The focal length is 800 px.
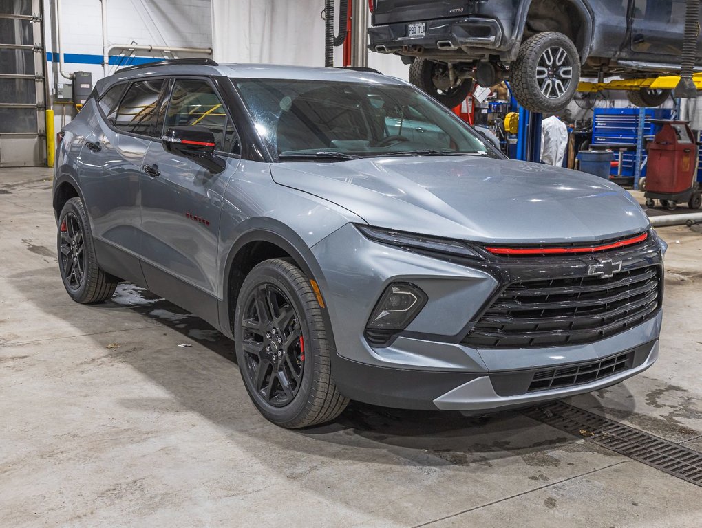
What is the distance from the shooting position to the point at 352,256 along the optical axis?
2982 millimetres

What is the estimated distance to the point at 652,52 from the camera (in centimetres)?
905

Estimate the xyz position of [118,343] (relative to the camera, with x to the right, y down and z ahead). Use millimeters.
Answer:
(-1377, 470, 4727)

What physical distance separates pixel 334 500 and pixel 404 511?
0.26m

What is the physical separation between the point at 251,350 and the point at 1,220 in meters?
7.04

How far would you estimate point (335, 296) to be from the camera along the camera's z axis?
303 centimetres

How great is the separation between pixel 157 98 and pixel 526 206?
8.02ft

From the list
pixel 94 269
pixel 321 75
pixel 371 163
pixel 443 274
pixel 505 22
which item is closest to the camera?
pixel 443 274

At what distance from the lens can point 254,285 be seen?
3.48 meters

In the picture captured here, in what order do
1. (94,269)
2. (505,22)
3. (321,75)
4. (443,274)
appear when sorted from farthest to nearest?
(505,22) → (94,269) → (321,75) → (443,274)

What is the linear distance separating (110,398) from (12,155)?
1511 centimetres

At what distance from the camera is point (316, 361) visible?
10.3ft

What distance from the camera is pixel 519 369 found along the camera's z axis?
2.94 metres

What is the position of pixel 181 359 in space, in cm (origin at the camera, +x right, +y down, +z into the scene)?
(-94, 53, 444)

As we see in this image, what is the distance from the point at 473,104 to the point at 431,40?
7.65 meters

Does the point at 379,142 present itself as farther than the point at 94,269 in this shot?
No

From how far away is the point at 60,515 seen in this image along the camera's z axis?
107 inches

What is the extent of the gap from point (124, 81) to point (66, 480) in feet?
9.62

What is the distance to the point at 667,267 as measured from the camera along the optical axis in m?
7.47

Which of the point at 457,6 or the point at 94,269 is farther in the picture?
the point at 457,6

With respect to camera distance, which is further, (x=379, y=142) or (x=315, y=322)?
(x=379, y=142)

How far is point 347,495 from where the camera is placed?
2.92m

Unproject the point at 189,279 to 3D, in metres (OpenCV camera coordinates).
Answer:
(-0.83, 0.08, 4.09)
